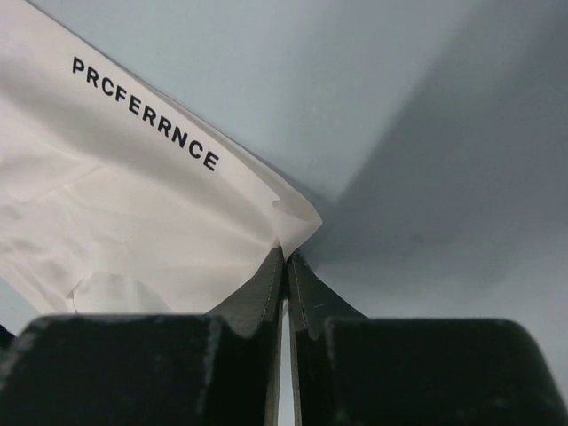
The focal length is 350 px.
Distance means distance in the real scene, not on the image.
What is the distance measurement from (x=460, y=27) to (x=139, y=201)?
150 mm

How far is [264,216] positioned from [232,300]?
0.195ft

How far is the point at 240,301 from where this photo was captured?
0.088 metres

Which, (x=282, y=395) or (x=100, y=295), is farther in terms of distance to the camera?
(x=100, y=295)

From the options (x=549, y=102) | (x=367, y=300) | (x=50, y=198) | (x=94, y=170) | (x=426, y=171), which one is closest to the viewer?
(x=549, y=102)

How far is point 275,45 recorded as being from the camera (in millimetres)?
115

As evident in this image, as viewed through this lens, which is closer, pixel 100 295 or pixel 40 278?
pixel 100 295

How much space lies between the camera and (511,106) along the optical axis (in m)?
0.097

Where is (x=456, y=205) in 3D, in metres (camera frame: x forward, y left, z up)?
(0.114, -0.056, 0.003)

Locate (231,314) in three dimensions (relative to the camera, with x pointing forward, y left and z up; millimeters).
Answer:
(79, 13, -23)

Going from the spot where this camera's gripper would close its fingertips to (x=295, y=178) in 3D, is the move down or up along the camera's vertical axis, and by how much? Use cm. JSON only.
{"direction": "up", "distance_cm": 3.1}

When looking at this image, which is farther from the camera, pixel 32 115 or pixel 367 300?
pixel 32 115

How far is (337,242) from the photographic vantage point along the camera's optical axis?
0.452 ft

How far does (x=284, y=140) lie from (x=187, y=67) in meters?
0.047

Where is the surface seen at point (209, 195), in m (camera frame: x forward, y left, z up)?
(0.152, 0.034, 0.009)

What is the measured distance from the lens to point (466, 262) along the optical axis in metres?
0.120

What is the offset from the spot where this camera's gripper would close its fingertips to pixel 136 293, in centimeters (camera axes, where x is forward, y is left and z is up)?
(5.7, 8.9, -3.0)

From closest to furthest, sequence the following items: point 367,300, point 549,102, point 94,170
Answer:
point 549,102, point 367,300, point 94,170

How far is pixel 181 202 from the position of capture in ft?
0.527

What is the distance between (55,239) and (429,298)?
217mm

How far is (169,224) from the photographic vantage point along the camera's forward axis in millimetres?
170

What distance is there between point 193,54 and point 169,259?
10.2 cm

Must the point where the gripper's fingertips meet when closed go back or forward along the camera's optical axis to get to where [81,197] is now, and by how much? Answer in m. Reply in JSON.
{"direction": "forward", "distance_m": 0.038}

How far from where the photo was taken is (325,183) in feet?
0.424

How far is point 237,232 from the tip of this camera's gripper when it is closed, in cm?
2.4

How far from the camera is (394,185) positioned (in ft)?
0.391
